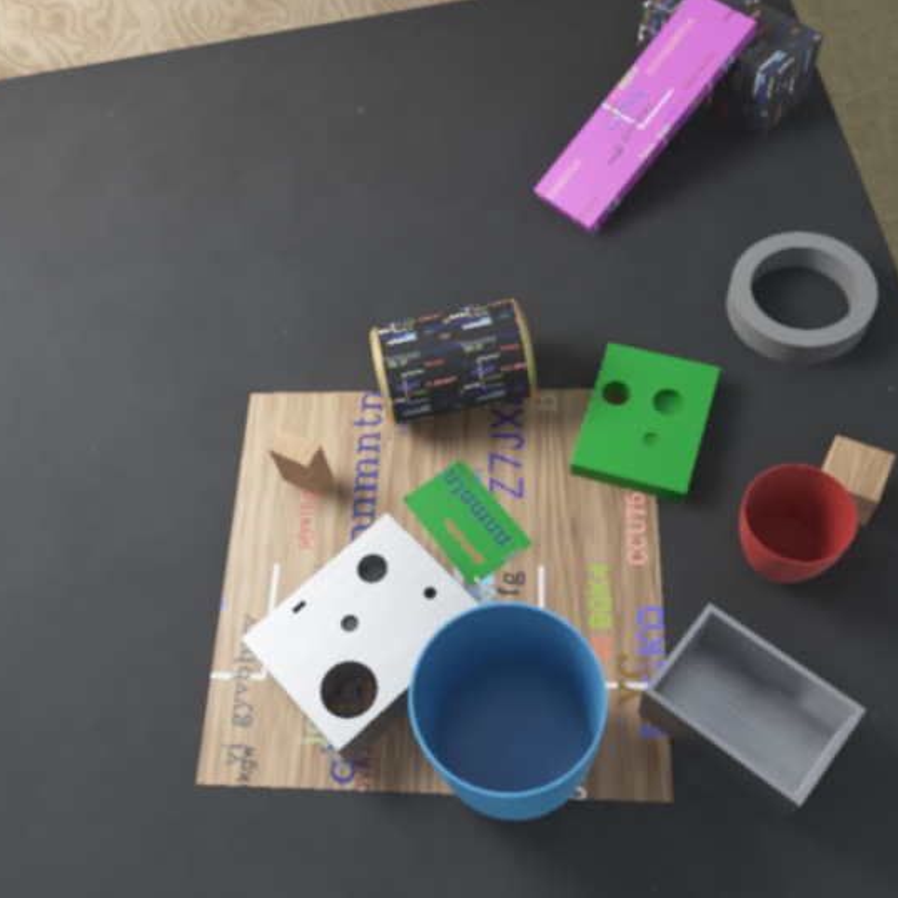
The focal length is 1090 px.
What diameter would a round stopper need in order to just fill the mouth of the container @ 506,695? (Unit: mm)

about 107 mm

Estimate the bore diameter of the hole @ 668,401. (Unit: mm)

about 22 mm

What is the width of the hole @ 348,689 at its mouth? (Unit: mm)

about 38 mm

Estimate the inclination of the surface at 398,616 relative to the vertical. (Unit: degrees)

about 90°

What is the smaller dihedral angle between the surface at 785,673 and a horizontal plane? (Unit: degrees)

about 89°

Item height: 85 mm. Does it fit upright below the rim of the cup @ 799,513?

no

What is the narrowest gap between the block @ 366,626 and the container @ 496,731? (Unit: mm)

about 6 mm

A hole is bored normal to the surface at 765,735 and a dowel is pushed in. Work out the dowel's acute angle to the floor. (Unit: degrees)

about 90°

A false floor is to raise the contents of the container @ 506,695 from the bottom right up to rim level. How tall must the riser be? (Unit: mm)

about 95 mm

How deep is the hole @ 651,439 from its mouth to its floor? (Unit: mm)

about 4 mm

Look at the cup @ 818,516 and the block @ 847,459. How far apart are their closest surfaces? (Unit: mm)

about 8 mm

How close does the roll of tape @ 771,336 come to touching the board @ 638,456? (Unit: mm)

about 39 mm

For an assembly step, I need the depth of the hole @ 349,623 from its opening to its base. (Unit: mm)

about 11 mm

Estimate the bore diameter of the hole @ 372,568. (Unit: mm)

about 22 mm

